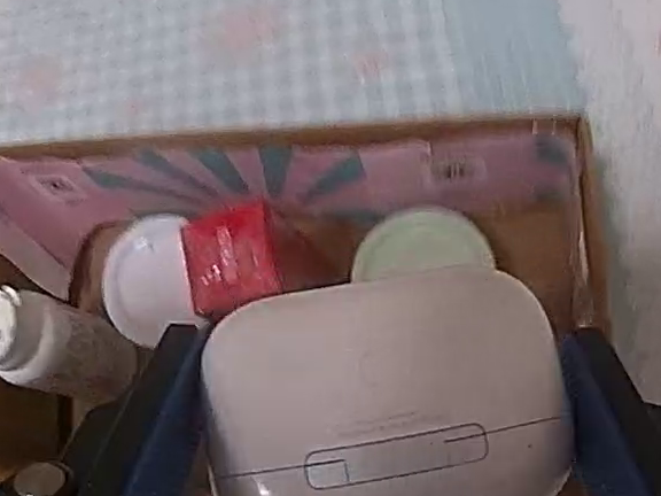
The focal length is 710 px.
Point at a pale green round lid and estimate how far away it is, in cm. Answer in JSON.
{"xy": [425, 246], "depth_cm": 30.1}
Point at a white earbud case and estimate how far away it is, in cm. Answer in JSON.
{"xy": [385, 401], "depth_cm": 10.3}
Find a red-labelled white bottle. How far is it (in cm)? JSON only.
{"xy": [195, 269], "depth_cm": 27.9}
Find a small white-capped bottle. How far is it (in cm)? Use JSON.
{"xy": [35, 338], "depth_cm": 29.4}
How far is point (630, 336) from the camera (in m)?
0.315
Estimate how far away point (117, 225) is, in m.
0.380
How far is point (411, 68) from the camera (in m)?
0.395
